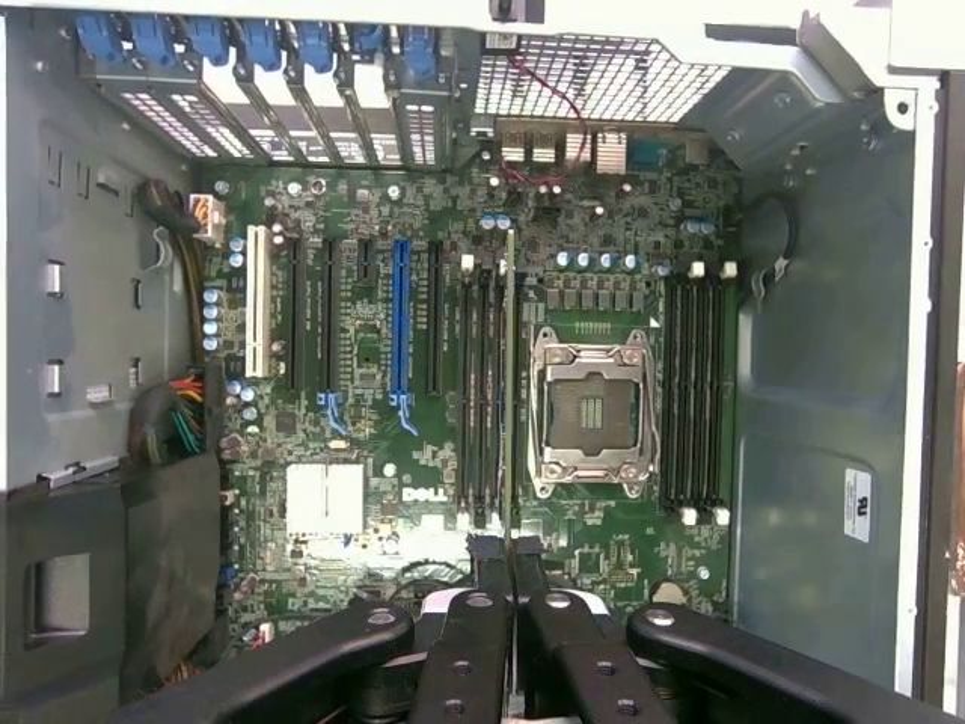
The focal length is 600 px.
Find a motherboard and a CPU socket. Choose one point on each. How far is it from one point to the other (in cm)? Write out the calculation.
Motherboard: at (474, 350), depth ≈ 35.4 cm
CPU socket: at (591, 391), depth ≈ 35.8 cm
Gap in the image plane ≈ 7.5 cm
Depth gap = 35.8 - 35.4 = 0.4 cm
Distance = √(gap in the image plane² + depth gap²) = √(7.5² + 0.4²) = 7.5 cm
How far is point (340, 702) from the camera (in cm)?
9.2
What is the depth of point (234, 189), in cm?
34.5
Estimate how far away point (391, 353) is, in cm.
35.1
